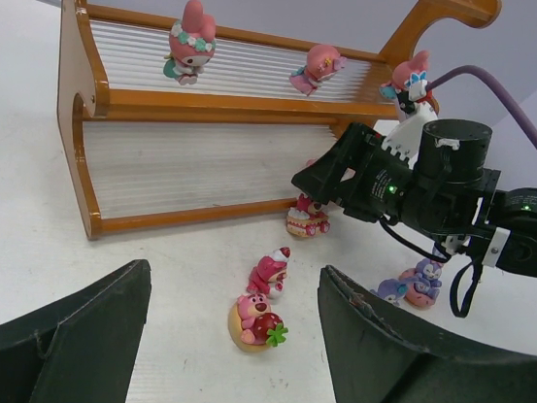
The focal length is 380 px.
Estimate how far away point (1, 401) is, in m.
0.060
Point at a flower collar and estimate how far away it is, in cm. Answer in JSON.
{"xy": [201, 46], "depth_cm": 33.6}
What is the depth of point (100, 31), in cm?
37.3
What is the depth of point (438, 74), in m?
0.829
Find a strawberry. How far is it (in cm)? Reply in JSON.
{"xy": [268, 327], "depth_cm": 38.4}
